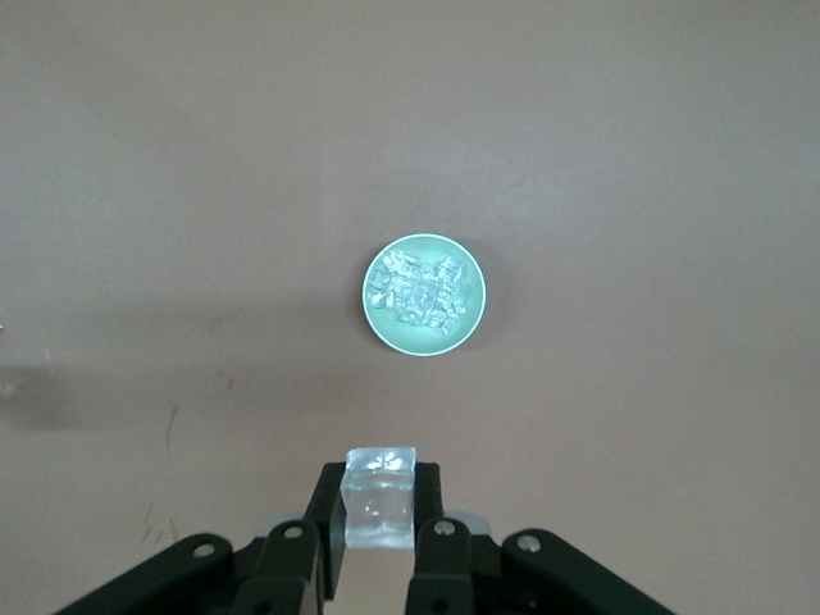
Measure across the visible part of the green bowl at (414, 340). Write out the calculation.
Physical size ≈ 13.8 cm
Opposite edges: (424, 233), (424, 355)
Size in pixels = 355 - 233 = 122 px
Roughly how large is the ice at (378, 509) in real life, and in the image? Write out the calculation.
Physical size ≈ 2.7 cm
Opposite edges: (378, 447), (378, 547)
Size in pixels = 547 - 447 = 100 px
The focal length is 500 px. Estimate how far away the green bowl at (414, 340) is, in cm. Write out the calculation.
Depth = focal length * physical size / size in pixels = 500 * 13.8 / 122 = 56.6 cm
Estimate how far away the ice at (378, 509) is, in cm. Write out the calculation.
Depth = focal length * physical size / size in pixels = 500 * 2.7 / 100 = 13.5 cm
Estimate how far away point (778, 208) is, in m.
0.587
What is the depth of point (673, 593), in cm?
66.3
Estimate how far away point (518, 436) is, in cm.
62.5
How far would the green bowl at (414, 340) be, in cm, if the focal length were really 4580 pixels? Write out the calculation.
Depth = focal length * physical size / size in pixels = 4580 * 13.8 / 122 = 518.1 cm
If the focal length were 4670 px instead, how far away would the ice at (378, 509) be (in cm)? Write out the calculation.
Depth = focal length * physical size / size in pixels = 4670 * 2.7 / 100 = 126.1 cm
